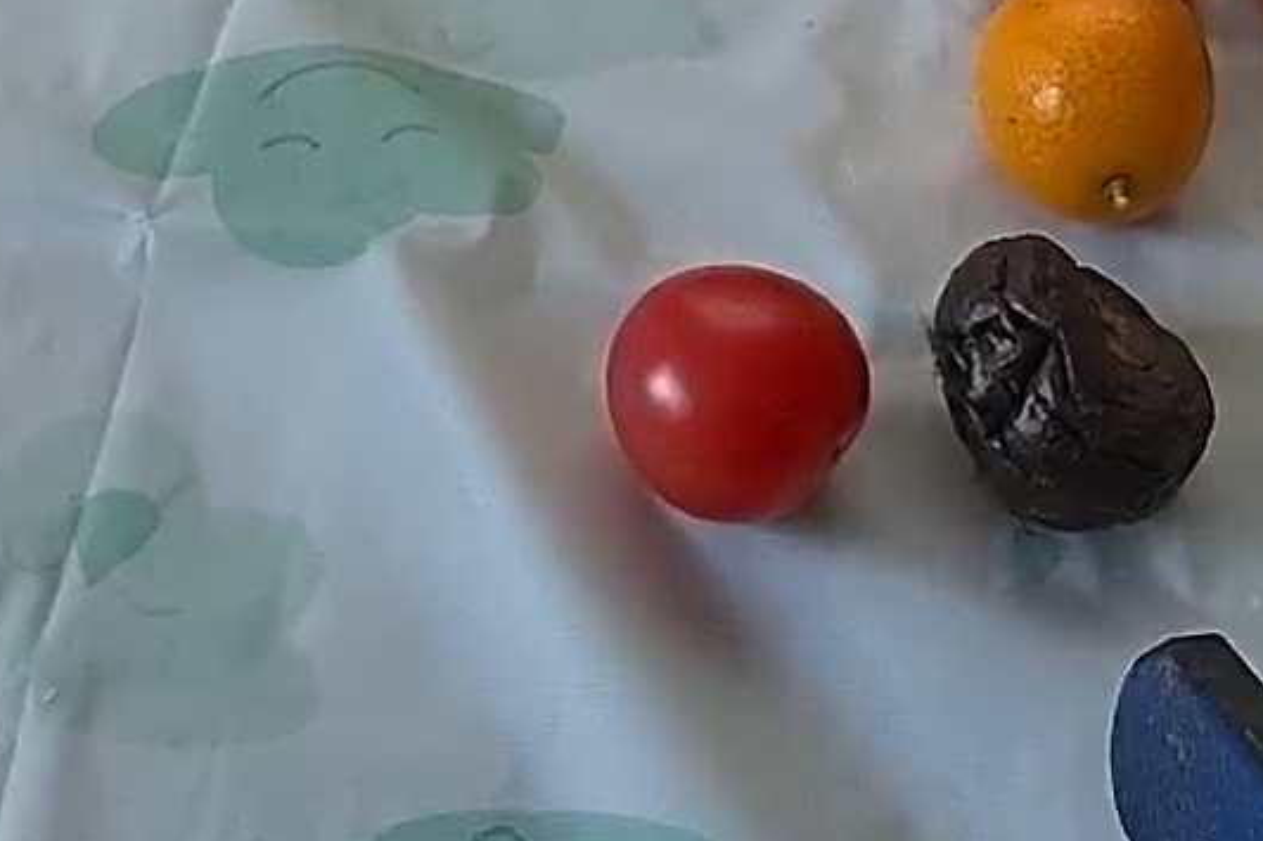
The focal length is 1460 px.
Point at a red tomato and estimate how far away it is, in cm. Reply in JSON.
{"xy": [738, 370], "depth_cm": 16.2}
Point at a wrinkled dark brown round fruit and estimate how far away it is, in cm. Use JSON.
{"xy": [1081, 403], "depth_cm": 15.3}
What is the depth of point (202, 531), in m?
0.17
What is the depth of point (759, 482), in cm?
16.2
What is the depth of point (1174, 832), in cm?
9.5
